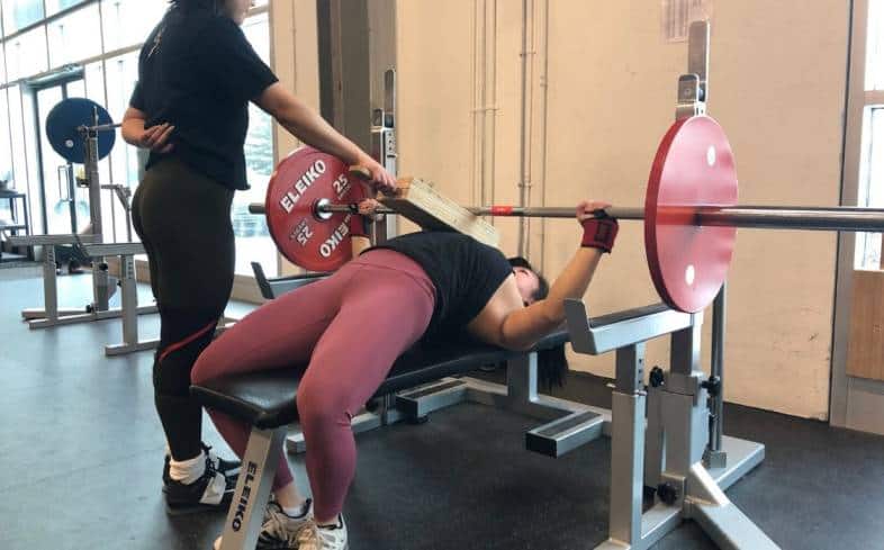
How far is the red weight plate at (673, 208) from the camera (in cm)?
136.1
